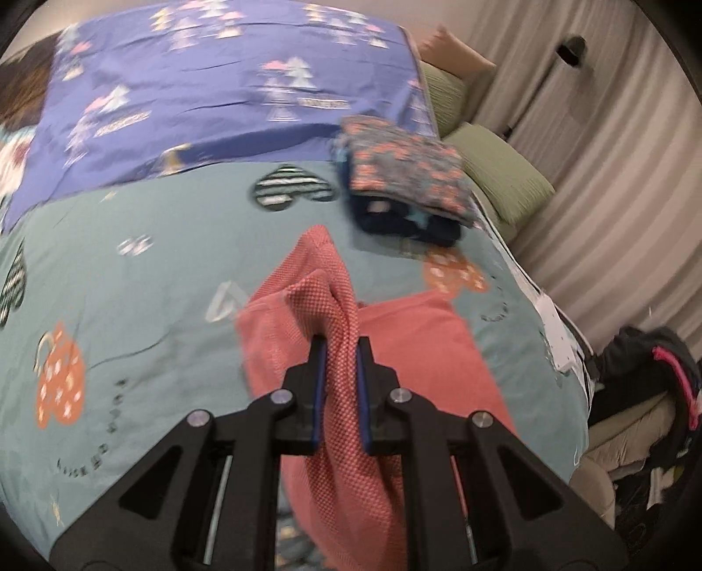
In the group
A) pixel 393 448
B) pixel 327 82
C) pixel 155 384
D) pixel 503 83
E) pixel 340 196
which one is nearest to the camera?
pixel 393 448

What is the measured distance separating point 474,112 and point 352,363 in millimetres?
1638

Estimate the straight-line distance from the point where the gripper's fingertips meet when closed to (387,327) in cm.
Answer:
17.3

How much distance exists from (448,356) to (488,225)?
639mm

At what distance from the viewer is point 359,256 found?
0.36 metres

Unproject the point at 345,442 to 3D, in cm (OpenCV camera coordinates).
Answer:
(0.2, 6.4, 9.1)

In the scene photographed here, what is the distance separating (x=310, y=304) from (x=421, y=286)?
265 millimetres

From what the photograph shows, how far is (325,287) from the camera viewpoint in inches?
5.02

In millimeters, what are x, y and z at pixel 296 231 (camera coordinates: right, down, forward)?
(-56, -60, 352)

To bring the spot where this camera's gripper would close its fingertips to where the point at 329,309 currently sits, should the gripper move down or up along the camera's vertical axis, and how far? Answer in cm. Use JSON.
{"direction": "up", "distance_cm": 2.0}

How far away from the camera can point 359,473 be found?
81mm

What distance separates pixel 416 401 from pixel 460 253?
16.80 inches

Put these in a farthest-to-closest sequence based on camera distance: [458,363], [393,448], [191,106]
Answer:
[191,106] → [458,363] → [393,448]

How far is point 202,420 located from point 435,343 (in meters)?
0.28

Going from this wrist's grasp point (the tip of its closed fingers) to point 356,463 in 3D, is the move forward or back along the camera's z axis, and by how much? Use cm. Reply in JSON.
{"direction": "back", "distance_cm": 4.6}

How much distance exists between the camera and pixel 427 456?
0.174 feet

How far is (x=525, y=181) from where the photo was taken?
0.85m

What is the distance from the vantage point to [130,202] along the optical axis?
306 millimetres

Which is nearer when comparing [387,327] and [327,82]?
[387,327]

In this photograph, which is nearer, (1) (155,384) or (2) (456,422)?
(2) (456,422)

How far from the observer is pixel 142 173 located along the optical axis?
1.350 feet

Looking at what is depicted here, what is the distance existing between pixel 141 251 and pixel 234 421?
0.29 m

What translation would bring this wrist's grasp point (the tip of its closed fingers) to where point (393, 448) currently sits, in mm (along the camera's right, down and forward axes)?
(16, 15, -65)

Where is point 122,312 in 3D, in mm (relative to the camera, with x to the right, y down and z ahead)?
(-231, 37, 216)

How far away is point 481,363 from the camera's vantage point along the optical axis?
0.29m

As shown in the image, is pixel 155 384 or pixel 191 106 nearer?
pixel 155 384

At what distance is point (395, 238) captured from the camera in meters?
0.40
